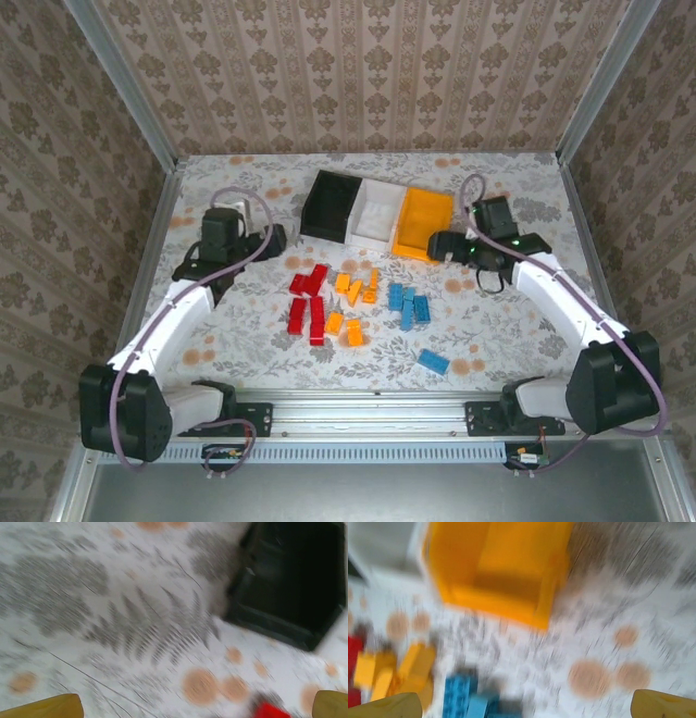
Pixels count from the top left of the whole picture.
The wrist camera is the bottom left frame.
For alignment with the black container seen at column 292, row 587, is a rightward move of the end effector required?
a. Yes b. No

a.

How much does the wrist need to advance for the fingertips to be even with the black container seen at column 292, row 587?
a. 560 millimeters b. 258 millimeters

b.

